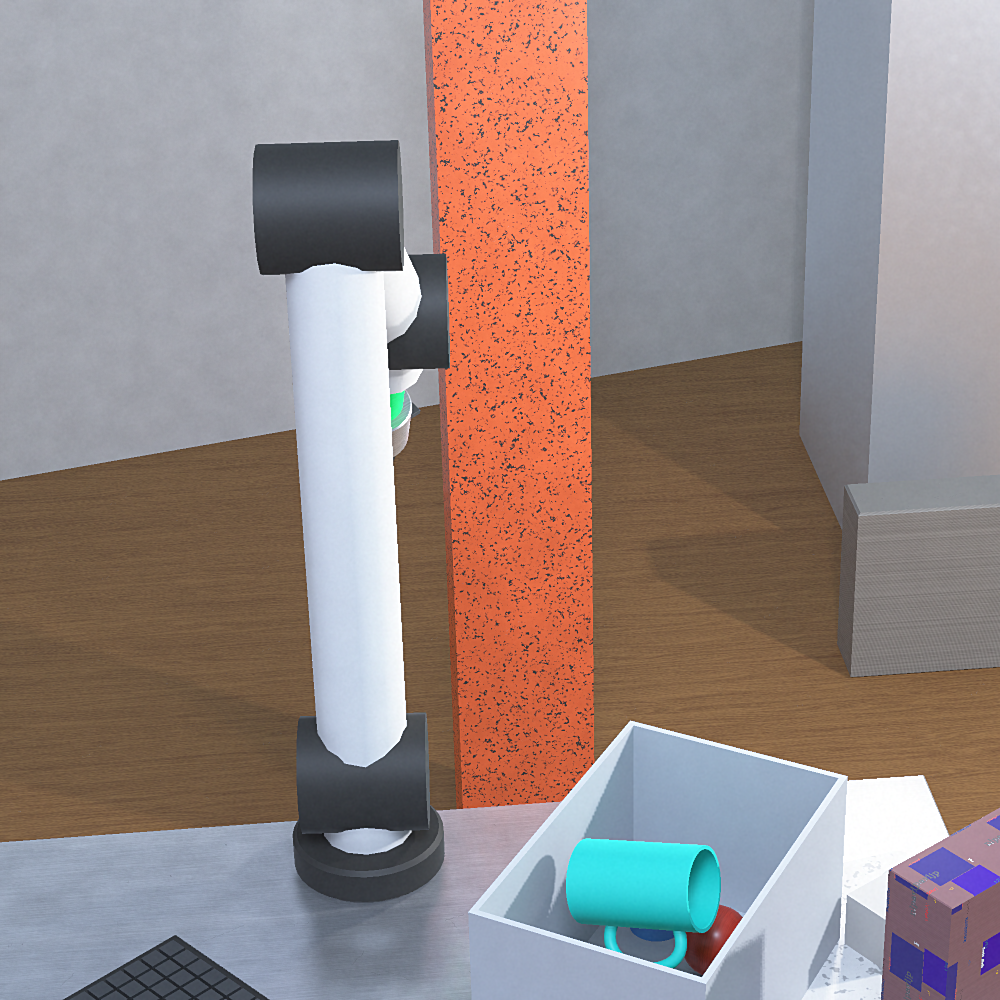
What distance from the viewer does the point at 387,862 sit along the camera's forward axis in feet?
7.158

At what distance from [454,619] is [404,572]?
101.6 cm

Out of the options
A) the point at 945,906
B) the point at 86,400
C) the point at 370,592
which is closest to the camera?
the point at 945,906

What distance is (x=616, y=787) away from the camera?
2.114m

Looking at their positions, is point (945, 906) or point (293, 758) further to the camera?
point (293, 758)

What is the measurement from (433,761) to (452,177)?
1125 mm

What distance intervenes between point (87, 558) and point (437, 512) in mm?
637

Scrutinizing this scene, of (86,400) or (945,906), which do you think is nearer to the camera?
(945,906)

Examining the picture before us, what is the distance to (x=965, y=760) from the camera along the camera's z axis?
371.6 centimetres

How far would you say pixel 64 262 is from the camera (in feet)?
14.701

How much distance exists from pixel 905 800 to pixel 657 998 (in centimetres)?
54.3

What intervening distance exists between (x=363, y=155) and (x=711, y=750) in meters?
0.591

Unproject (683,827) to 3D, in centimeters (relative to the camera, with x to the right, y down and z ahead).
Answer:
(16.1, 28.8, 214.5)

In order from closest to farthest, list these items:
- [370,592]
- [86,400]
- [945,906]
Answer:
[945,906] < [370,592] < [86,400]

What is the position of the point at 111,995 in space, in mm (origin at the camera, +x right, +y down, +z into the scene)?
(-327, 417, 2056)

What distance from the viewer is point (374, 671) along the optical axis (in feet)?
6.927

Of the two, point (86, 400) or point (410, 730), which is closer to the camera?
point (410, 730)

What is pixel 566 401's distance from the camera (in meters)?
3.106

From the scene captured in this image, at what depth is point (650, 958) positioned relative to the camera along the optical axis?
2102 mm

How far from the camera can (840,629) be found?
3.983 metres

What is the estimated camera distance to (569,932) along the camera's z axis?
208.2 cm

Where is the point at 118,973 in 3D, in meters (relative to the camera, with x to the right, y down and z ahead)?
(-0.325, 0.404, 2.082)

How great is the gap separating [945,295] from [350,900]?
210.3 centimetres
